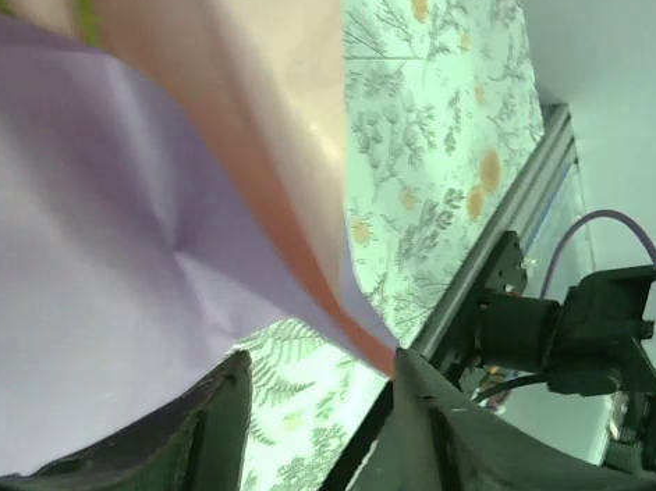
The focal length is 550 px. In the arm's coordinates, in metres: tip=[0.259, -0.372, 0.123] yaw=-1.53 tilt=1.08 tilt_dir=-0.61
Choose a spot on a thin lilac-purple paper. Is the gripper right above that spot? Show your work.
Thin lilac-purple paper: pixel (71, 258)
Going straight down, the gripper lands at: (114, 325)
Gap right in the picture ≈ -0.017 m
Gap up in the picture ≈ 0.029 m
Picture right, in the arm's axes = (cos(yaw), sin(yaw)) = (cos(-1.53), sin(-1.53)) = (0.041, -0.999)
Picture up, in the arm's axes = (-sin(yaw), cos(yaw)) = (0.999, 0.041)
Move = gap right · picture right + gap up · picture up = -0.017 · (0.041, -0.999) + 0.029 · (0.999, 0.041) = (0.028, 0.018) m
New position = tip + move = (0.259, -0.372) + (0.028, 0.018) = (0.287, -0.354) m
Distance to move = √(0.028² + 0.018²) = 0.033 m
Lined up (within 0.02 m)? 0.033 ≥ 0.02, so no
